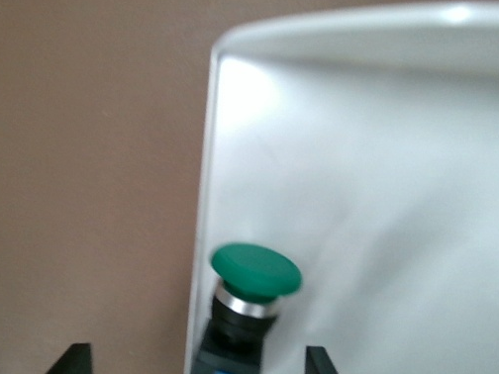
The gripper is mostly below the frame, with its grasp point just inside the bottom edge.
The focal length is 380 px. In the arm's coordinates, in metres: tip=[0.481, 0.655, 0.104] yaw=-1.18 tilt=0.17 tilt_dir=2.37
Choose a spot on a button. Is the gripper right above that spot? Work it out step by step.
Button: at (241, 325)
Spot straight below the gripper: (206, 347)
Offset right in the image ≈ 0.016 m
Offset up in the image ≈ 0.010 m
Image right, in the arm's axes = (cos(yaw), sin(yaw)) = (cos(-1.18), sin(-1.18)) = (0.381, -0.925)
Image up, in the arm's axes = (-sin(yaw), cos(yaw)) = (0.925, 0.381)
Move = offset right × image right + offset up × image up = 0.016 × (0.381, -0.925) + 0.010 × (0.925, 0.381) = (0.015, -0.011) m
Goal = tip + move = (0.481, 0.655) + (0.015, -0.011) = (0.496, 0.644) m
Distance to move = √(0.015² + (-0.011)²) = 0.019 m
Lined up (within 0.02 m)? 0.019 < 0.02, so yes
